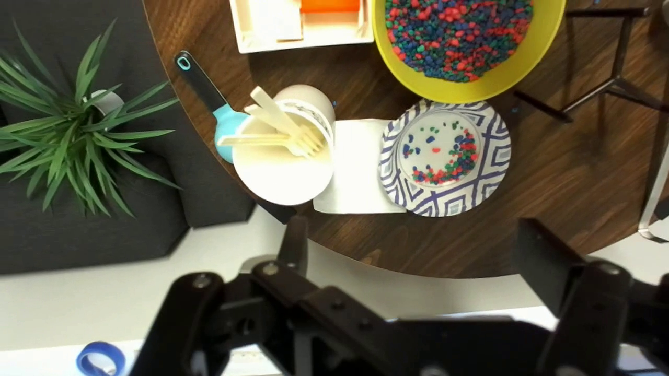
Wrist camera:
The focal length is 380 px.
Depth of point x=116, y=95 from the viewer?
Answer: Point x=116, y=95 sits about 1.043 metres away.
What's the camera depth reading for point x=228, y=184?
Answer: It's about 1.205 metres away.
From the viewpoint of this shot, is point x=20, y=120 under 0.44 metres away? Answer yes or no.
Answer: no
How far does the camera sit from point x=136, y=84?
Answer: About 1.048 metres from the camera.
